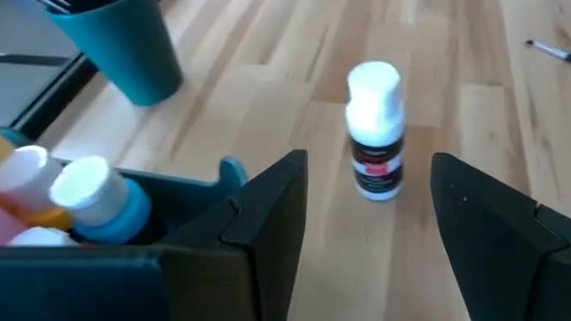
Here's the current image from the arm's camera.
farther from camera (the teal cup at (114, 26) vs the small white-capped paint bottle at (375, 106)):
The teal cup
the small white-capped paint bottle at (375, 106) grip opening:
3.2 cm
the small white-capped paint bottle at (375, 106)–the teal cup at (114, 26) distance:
21.5 cm
